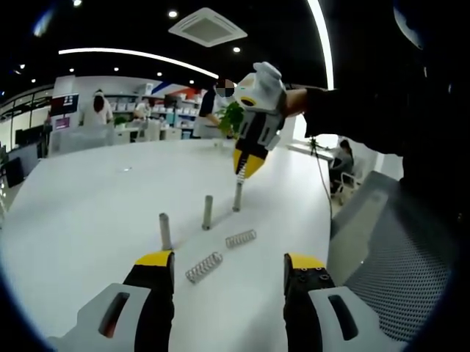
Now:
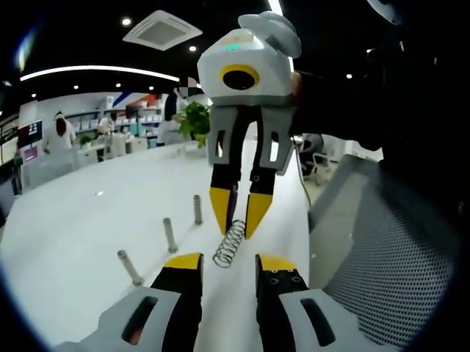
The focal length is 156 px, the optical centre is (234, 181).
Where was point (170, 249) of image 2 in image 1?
[203, 226]
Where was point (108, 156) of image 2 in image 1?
[141, 139]
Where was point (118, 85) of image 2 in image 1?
[159, 74]
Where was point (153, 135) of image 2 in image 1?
[188, 127]
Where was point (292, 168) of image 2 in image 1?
[321, 180]
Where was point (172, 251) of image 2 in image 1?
[204, 228]
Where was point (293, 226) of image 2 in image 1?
[315, 230]
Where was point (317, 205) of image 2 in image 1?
[339, 216]
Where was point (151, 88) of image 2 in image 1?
[192, 82]
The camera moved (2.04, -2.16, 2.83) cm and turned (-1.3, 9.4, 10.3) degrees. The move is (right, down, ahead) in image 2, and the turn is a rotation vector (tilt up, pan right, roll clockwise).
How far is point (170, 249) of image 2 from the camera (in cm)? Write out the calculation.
In image 1: (203, 226)
Lens distortion: too large to triangulate
Depth by eye ≈ 20.9 cm
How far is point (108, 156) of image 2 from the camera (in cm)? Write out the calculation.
In image 1: (141, 139)
Lens distortion: too large to triangulate
Depth by eye ≈ 208.1 cm
